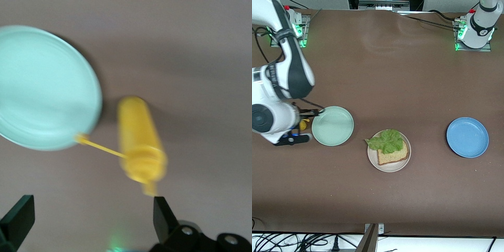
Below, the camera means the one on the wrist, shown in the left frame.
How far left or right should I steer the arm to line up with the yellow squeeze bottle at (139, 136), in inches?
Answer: 1.9 to the right
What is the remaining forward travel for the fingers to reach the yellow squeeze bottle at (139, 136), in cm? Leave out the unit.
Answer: 8.0
